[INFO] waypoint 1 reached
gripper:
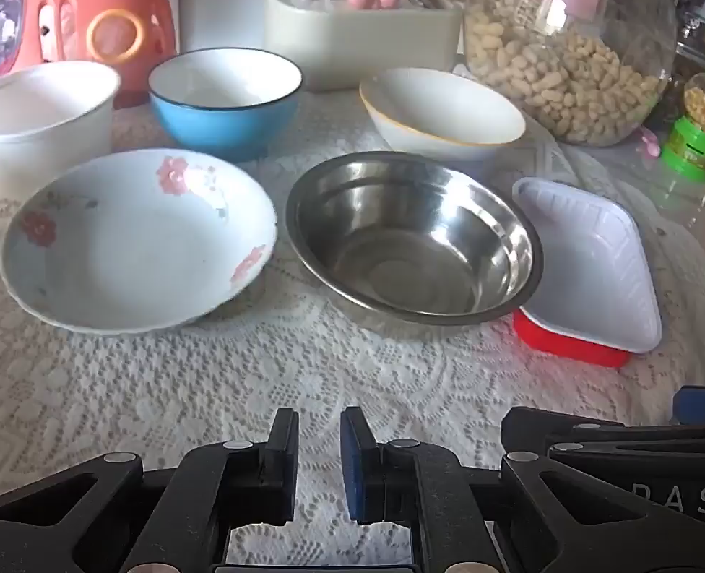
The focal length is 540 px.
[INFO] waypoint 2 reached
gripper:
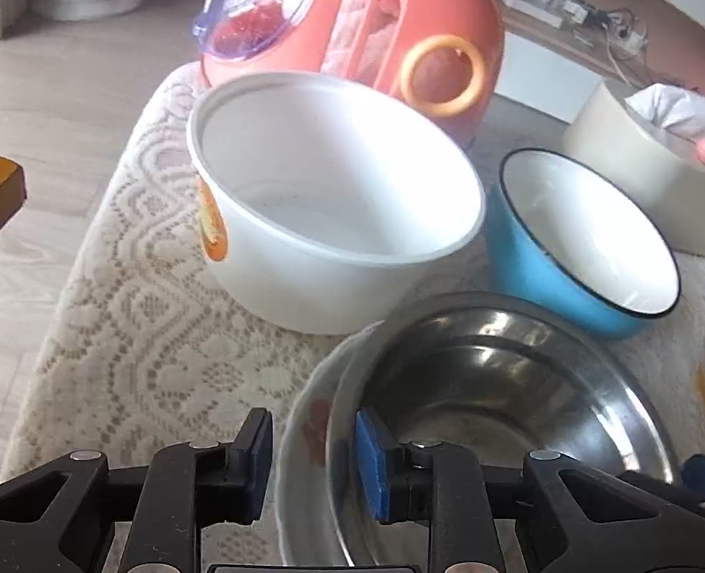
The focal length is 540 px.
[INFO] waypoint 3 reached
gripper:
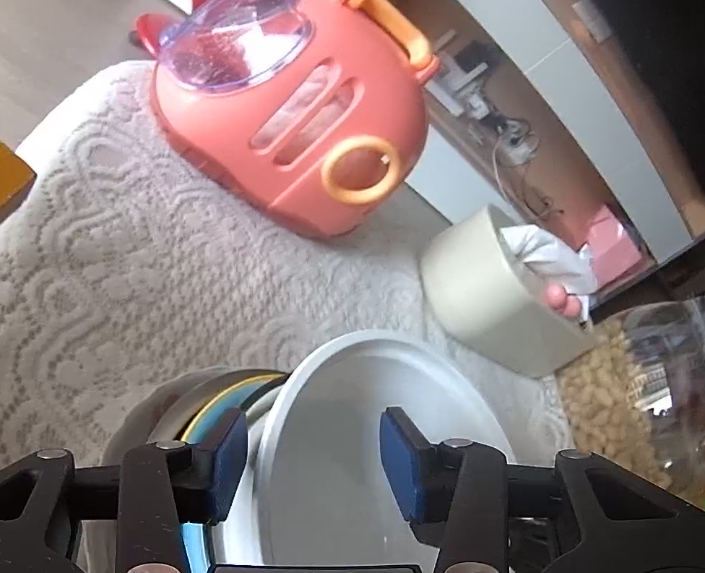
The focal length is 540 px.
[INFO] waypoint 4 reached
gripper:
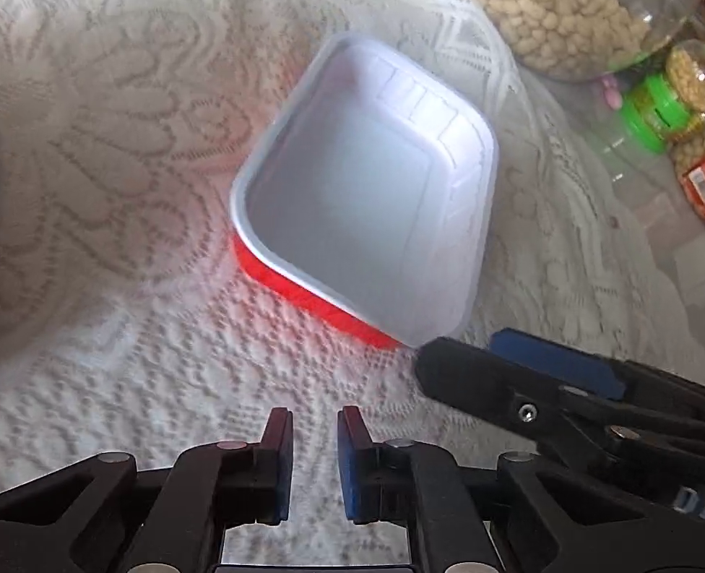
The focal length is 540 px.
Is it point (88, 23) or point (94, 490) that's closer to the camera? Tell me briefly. Closer: point (94, 490)
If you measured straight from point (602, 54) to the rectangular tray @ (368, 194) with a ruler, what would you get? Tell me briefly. Roughly 0.298m.
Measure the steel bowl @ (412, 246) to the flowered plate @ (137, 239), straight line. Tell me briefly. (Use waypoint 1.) Somewhere around 0.209m.
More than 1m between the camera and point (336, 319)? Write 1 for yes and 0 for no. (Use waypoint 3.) 0
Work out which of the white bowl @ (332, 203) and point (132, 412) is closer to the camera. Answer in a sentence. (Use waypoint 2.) Point (132, 412) is in front.
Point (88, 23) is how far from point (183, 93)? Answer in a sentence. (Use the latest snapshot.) I'd say 0.075m.
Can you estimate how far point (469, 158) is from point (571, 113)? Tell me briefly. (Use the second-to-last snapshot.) ~0.396m
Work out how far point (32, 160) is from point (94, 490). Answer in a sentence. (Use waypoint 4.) It comes to 0.187m.
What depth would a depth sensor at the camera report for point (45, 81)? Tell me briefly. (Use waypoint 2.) Approximately 0.993m.
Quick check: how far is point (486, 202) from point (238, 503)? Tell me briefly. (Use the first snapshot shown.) 0.345m
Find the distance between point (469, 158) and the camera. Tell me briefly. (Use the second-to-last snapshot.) Depth: 1.791m.
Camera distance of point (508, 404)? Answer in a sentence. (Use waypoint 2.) Its depth is about 0.239m.
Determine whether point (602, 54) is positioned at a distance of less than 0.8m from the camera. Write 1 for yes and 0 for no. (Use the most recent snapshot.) 1
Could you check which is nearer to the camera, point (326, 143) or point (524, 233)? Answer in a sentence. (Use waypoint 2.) I'd say point (524, 233).
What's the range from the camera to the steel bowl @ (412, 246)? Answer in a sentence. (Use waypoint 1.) I'd estimate 0.421m.
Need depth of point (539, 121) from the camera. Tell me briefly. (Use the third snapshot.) Estimated at 2.005m.
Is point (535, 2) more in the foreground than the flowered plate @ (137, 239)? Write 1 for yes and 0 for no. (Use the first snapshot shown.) 0
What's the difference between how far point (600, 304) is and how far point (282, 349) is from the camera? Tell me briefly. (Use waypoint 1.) Approximately 0.072m.
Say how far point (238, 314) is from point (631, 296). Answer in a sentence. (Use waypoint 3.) The distance is about 2.416m.
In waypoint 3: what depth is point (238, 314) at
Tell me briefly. Estimated at 0.352m.
